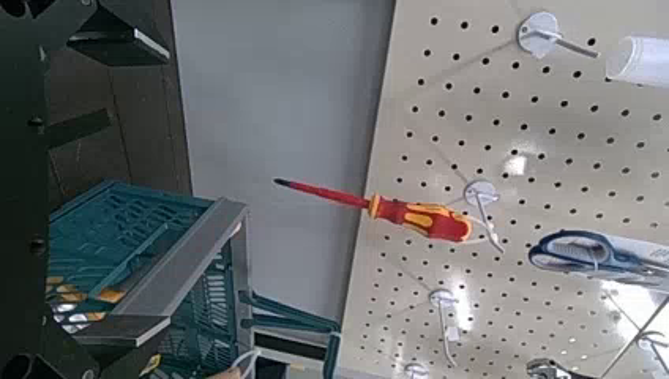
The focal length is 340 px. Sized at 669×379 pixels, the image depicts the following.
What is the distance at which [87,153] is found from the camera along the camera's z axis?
33.4 cm

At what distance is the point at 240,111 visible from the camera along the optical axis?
0.45m

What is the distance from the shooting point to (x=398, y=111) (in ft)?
1.24

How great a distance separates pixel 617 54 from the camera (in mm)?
267

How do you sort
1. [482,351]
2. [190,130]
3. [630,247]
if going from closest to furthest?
[630,247] → [190,130] → [482,351]

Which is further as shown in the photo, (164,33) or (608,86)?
(164,33)

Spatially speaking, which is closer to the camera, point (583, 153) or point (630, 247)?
point (630, 247)

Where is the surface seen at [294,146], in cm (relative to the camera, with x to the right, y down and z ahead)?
(-5.6, -6.3, 45.5)

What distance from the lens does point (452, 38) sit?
0.34 metres

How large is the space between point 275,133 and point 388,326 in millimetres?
344

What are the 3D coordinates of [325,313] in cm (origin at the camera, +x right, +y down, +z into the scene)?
(-1.9, 20.9, 59.4)

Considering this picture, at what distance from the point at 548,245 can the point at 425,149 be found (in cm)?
15.8

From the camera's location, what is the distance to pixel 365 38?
375 mm

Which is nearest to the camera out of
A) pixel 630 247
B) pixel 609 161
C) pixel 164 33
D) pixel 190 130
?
pixel 630 247

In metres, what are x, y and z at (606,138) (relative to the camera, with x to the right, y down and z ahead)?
(0.280, -0.057, 0.351)

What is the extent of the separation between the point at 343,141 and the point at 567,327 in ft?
1.34

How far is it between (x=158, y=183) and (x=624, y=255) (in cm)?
52.6

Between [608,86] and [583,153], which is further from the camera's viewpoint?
[583,153]

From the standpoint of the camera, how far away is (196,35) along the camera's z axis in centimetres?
41.1

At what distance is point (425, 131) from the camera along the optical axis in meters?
0.38

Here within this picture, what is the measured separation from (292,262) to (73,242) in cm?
31.7

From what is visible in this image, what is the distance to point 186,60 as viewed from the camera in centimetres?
43.0

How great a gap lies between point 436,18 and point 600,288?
396 mm
